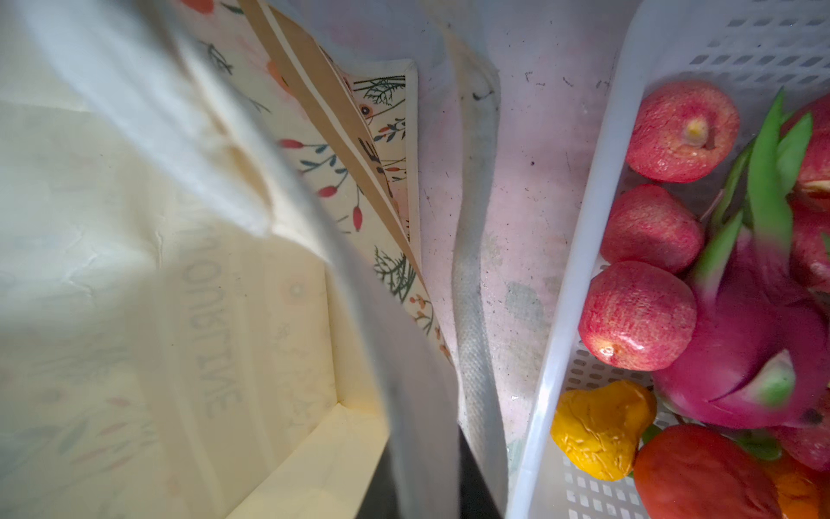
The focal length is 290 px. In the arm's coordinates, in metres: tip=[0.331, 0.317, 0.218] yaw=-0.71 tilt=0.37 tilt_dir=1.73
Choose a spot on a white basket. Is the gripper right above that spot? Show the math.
White basket: pixel (753, 46)
Where the gripper would land: (477, 279)
Error right in the image ≈ 0.142 m
Error up in the image ≈ 0.146 m
Image right, in the arm's axes = (cos(yaw), sin(yaw)) = (cos(-0.71), sin(-0.71)) = (0.758, -0.652)
Image up, in the arm's axes = (-sin(yaw), cos(yaw)) = (0.652, 0.758)
Move = error right × image right + error up × image up = 0.142 × (0.758, -0.652) + 0.146 × (0.652, 0.758) = (0.203, 0.018) m
New position = tip + move = (0.331, 0.317) + (0.203, 0.018) = (0.534, 0.335) m
Length of the move = √(0.203² + 0.018²) = 0.204 m
Lined up (within 0.02 m)? 0.204 ≥ 0.02, so no
